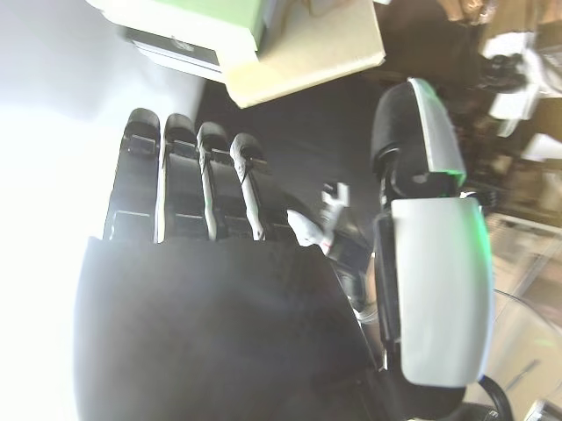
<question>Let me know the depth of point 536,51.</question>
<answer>About 18.4 inches</answer>
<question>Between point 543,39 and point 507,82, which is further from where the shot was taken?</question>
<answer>Point 507,82</answer>
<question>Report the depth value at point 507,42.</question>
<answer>About 19.7 inches</answer>
